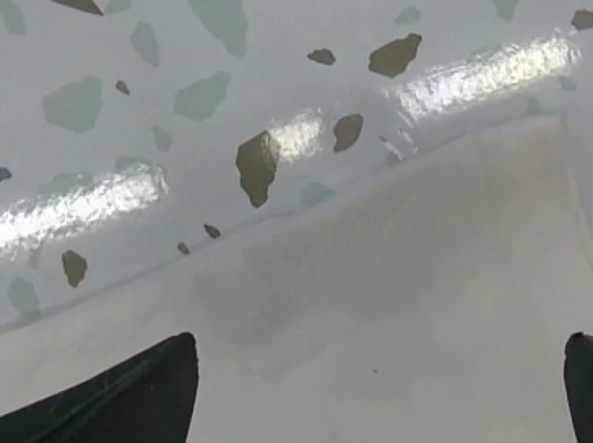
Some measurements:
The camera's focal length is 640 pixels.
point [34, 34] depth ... 0.223 m
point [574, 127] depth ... 0.209 m
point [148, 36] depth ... 0.220 m
